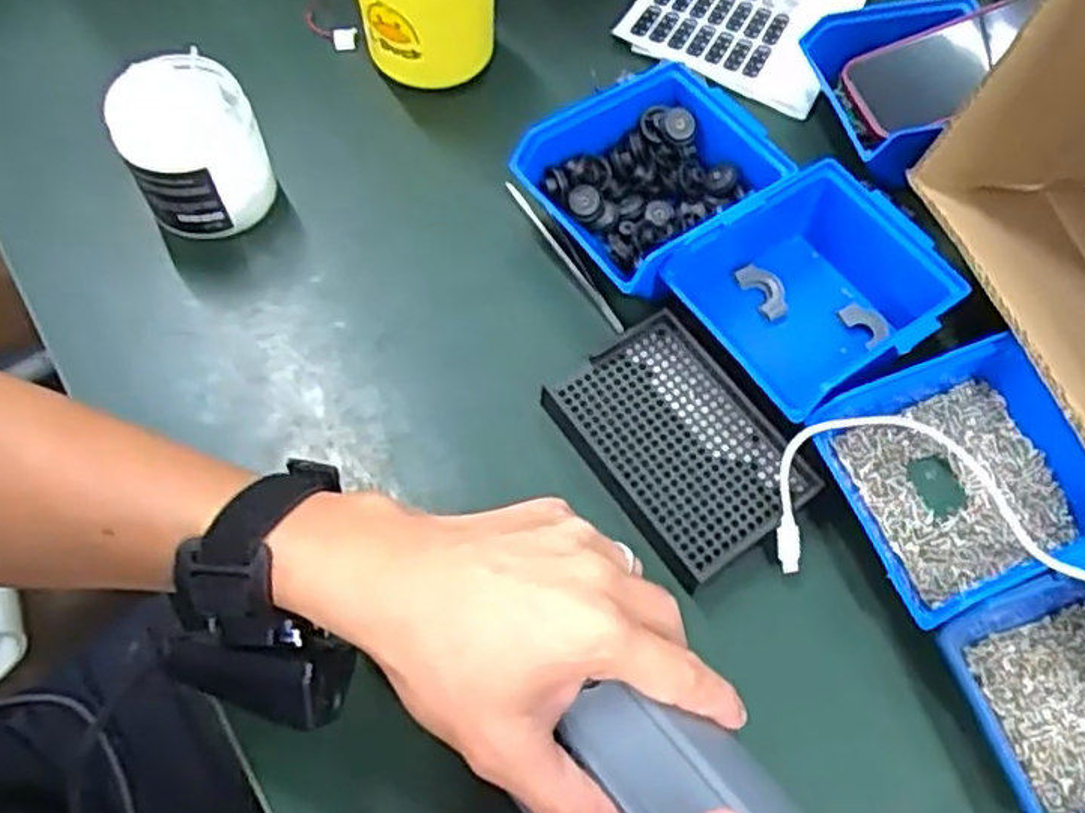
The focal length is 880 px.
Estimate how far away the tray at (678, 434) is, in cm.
48.1
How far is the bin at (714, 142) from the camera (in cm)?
54.7
